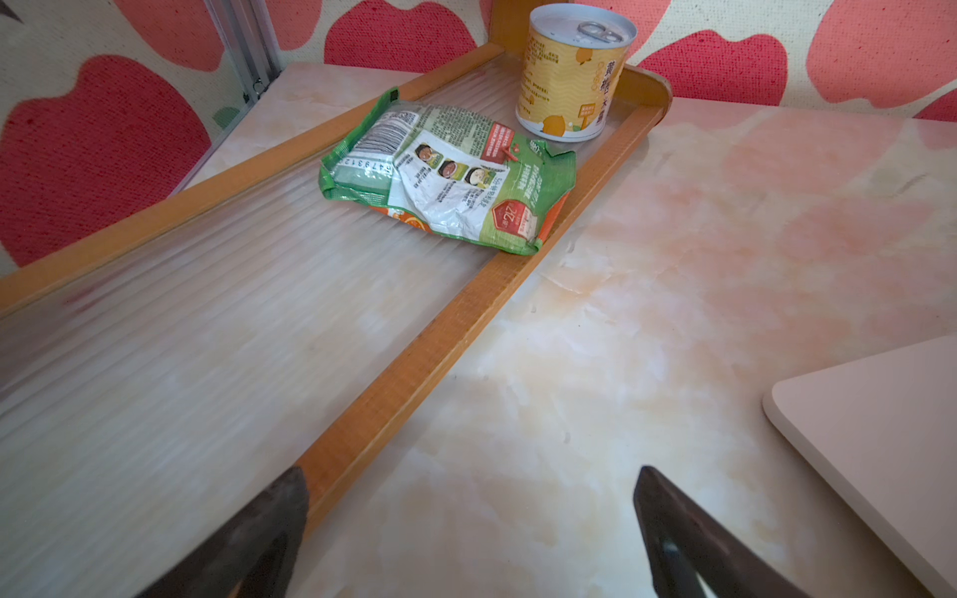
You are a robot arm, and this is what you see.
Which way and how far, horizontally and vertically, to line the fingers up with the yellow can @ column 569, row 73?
Right by 6.6 centimetres and up by 11.0 centimetres.

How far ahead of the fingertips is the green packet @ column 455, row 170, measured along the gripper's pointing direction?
15.3 centimetres.

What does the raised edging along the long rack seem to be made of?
It seems to be made of wood.

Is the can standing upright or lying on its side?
The can is standing upright.

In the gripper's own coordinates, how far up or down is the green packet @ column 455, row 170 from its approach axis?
Up by 5.8 centimetres.

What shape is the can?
A short cylinder.

